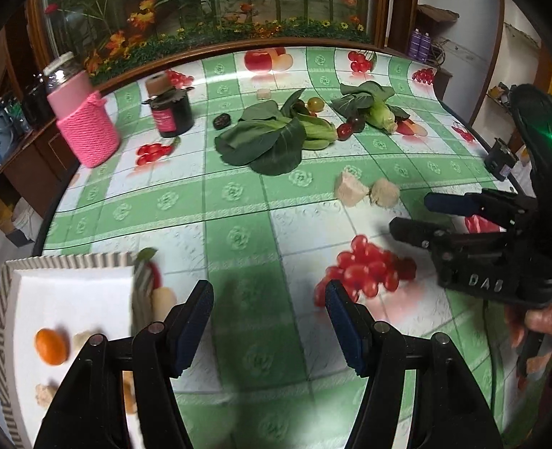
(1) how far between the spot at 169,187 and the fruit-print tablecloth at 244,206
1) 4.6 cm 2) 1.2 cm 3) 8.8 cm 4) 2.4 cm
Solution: 3) 8.8 cm
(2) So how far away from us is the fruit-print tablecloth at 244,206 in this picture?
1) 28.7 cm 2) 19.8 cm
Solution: 2) 19.8 cm
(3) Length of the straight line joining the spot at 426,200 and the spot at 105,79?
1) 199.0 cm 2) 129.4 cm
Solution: 2) 129.4 cm
